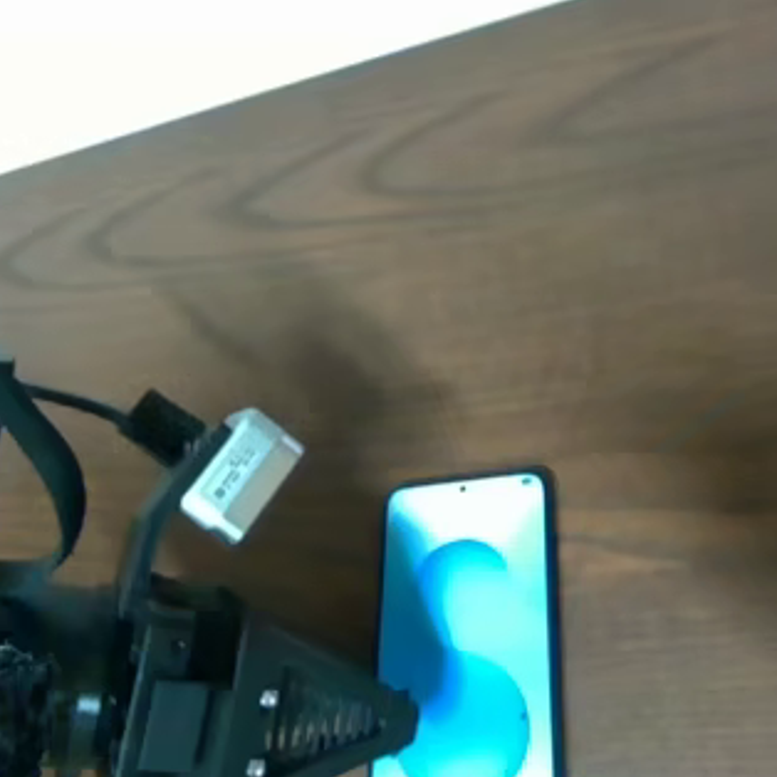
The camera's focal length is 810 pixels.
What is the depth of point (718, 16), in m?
0.43
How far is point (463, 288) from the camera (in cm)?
40.9
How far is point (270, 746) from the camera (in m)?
0.25
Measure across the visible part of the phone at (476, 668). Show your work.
Actual span ~ 7.4 cm
Edges: (377, 668), (558, 668)
Apparent span = 558 - 377 = 181 px
